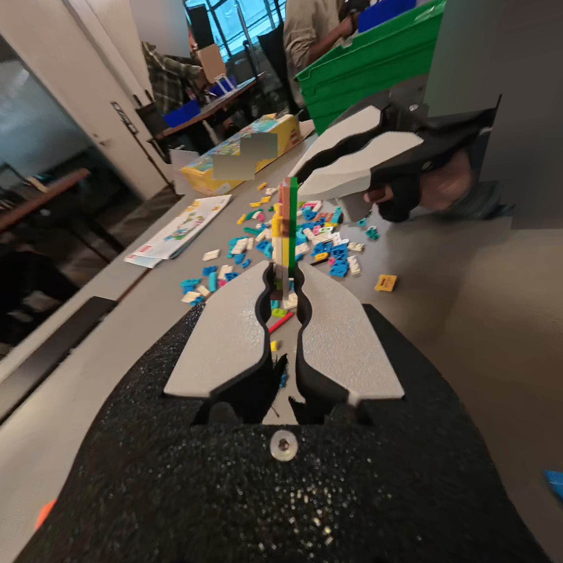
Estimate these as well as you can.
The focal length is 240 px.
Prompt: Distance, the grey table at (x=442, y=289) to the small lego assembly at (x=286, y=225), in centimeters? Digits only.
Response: 15.7

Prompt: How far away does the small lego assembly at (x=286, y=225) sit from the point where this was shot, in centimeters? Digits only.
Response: 10.8

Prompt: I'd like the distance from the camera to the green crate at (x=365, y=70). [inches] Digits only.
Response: 15.3

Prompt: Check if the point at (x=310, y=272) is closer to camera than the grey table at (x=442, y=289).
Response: yes

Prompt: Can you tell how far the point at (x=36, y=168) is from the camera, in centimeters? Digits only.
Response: 276.2

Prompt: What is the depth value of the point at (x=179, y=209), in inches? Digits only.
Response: 23.4

